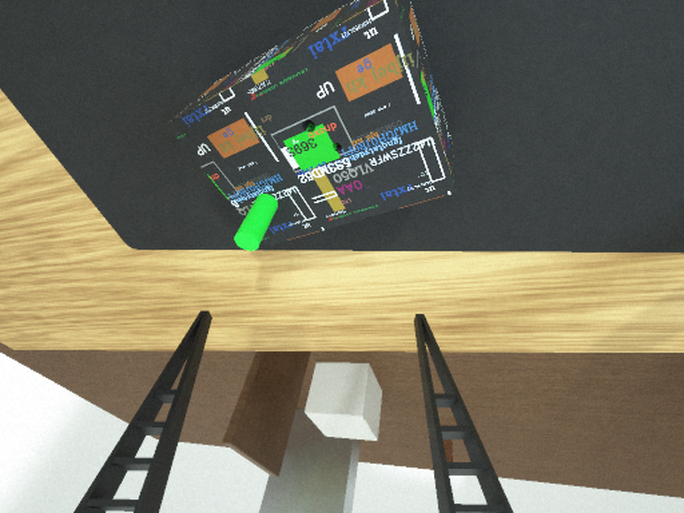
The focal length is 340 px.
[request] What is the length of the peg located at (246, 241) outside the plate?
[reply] 3.4 cm
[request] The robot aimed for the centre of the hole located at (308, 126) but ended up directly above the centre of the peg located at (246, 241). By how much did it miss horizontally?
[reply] 5.7 cm
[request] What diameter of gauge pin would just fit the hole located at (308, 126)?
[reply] 0.6 cm
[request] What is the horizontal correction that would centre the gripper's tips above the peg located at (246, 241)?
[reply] 5.3 cm
